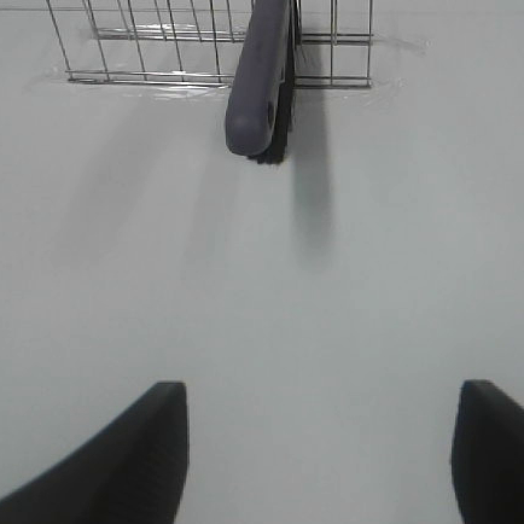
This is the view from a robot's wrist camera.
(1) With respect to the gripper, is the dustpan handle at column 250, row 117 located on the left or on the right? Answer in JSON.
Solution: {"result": "left"}
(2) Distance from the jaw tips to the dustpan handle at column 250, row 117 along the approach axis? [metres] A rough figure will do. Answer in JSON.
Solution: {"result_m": 0.26}
